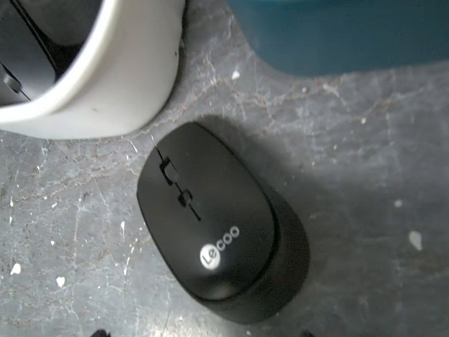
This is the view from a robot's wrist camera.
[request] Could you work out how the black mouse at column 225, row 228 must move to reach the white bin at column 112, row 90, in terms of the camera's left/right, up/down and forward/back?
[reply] left: 4.9 centimeters, up: 5.6 centimeters, forward: 1.0 centimeters
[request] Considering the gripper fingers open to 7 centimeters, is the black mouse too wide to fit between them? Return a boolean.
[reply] false
